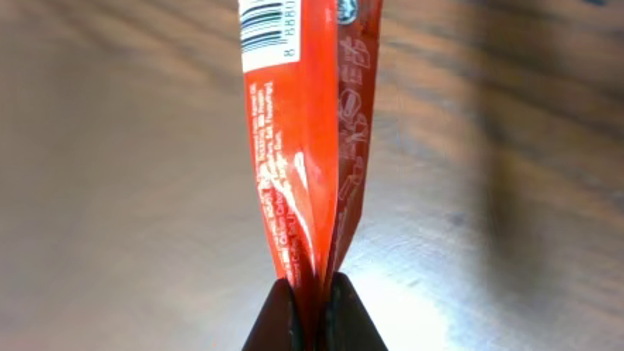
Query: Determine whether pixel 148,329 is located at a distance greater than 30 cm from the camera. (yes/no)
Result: No.
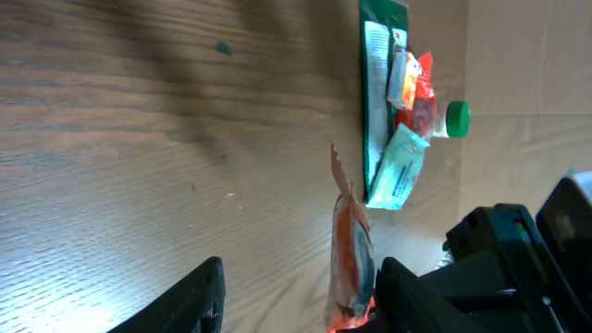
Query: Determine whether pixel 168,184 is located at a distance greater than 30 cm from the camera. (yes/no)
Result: No.
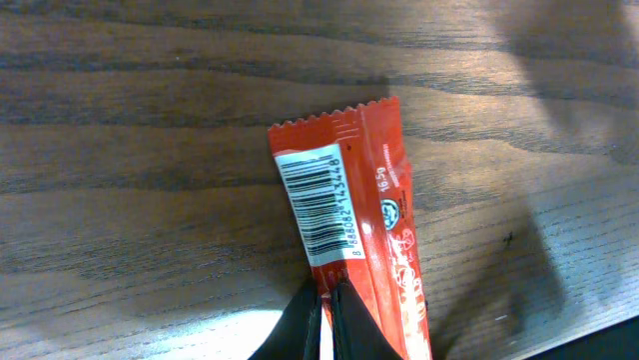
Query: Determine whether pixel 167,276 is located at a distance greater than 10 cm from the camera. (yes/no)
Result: No.
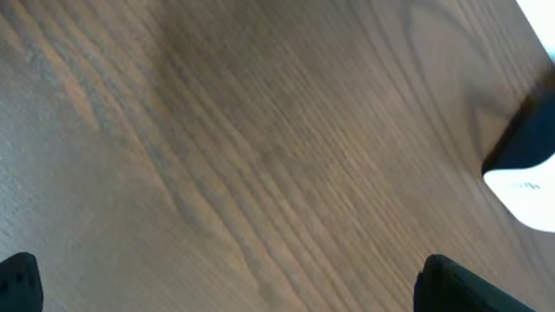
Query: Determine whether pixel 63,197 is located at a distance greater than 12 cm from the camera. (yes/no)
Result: Yes.
